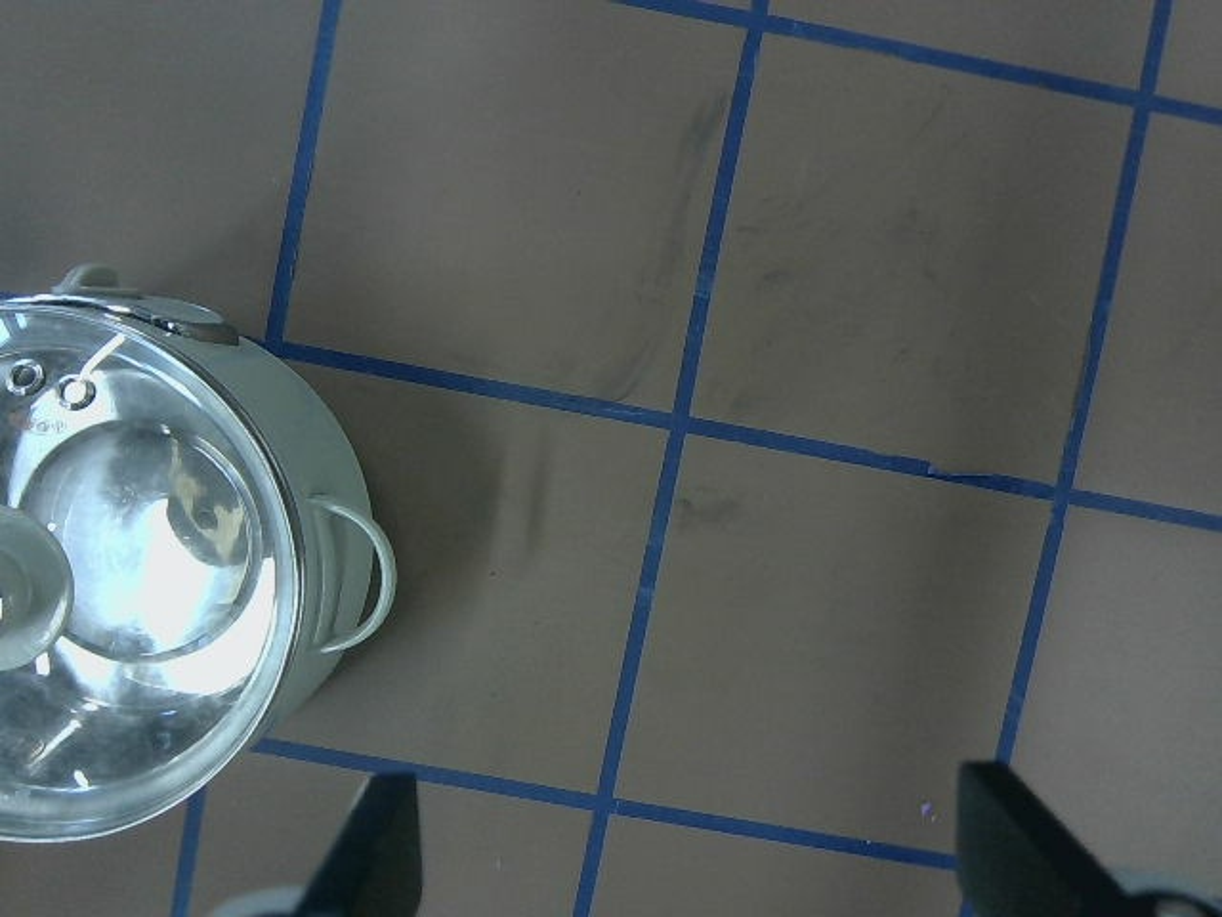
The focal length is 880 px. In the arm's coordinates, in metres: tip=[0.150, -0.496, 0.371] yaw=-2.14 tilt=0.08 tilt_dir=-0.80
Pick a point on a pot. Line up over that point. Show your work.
Pot: at (193, 543)
Going straight down, the gripper lands at: (627, 544)
Error right in the image ~ -0.239 m
Error up in the image ~ 0.011 m
Image right, in the arm's axes = (cos(yaw), sin(yaw)) = (cos(-2.14), sin(-2.14)) = (-0.539, -0.842)
Image up, in the arm's axes = (-sin(yaw), cos(yaw)) = (0.842, -0.539)
Move = error right * image right + error up * image up = -0.239 * (-0.539, -0.842) + 0.011 * (0.842, -0.539) = (0.138, 0.195) m
New position = tip + move = (0.150, -0.496) + (0.138, 0.195) = (0.288, -0.301) m
Distance to move = sqrt(0.138**2 + 0.195**2) = 0.239 m
Lined up before moving (within 0.02 m)? 0.239 >= 0.02, so no
